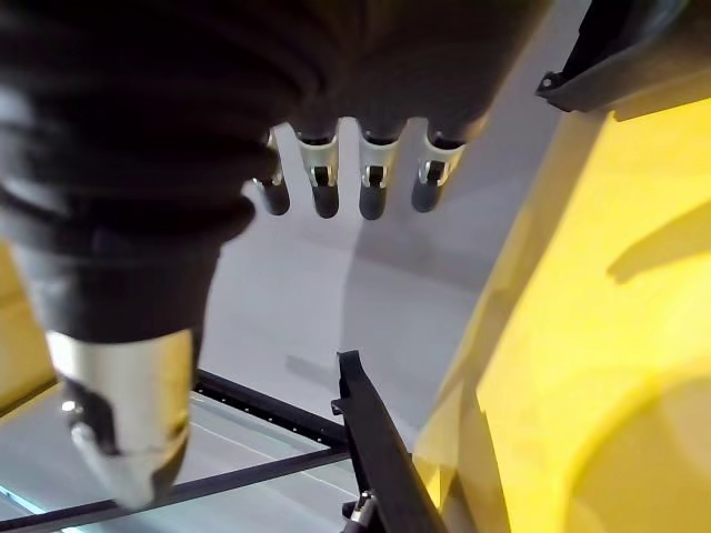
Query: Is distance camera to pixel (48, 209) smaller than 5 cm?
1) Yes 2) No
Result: 2
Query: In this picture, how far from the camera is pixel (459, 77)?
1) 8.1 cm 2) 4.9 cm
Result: 1
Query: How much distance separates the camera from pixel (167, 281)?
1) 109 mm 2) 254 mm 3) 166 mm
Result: 1
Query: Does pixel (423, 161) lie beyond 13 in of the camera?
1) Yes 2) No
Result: 2
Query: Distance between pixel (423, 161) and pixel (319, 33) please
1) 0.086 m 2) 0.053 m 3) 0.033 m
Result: 1
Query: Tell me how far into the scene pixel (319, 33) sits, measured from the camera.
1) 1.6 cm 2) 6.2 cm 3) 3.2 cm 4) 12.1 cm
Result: 2
